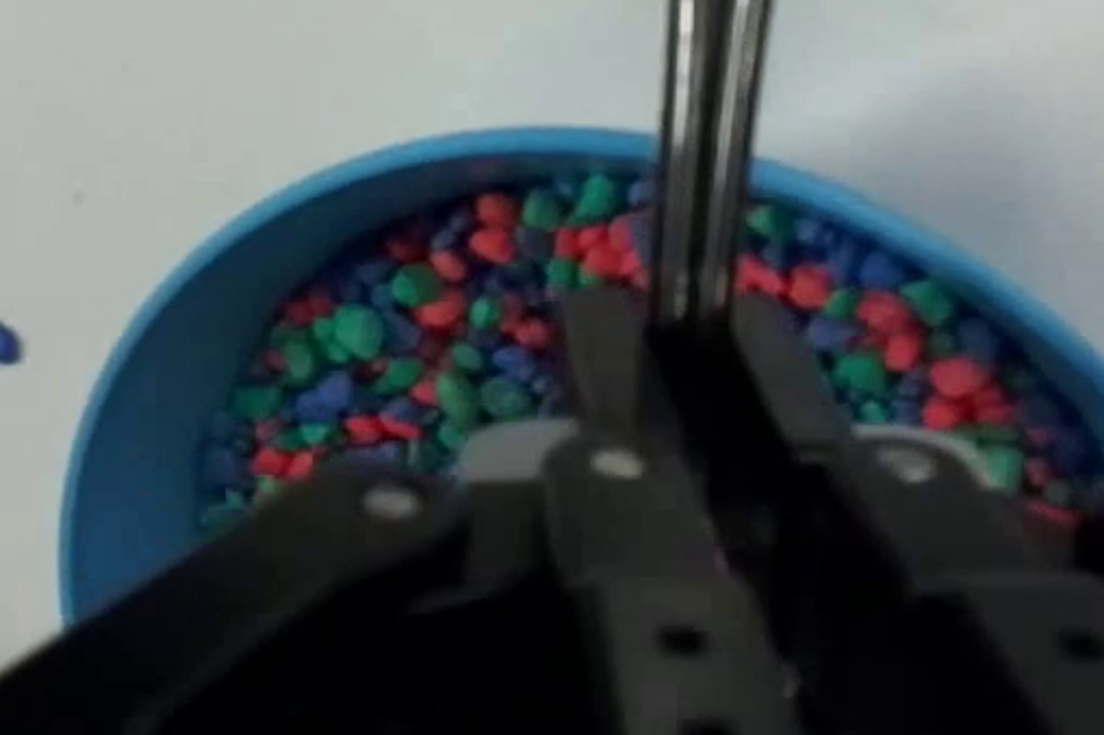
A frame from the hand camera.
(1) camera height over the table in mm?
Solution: 250 millimetres.
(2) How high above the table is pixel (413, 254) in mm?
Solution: 46 millimetres.
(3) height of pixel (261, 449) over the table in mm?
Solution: 44 millimetres.
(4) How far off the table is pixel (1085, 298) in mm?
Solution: 0 millimetres.
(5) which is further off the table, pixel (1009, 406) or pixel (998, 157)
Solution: Pixel (1009, 406).
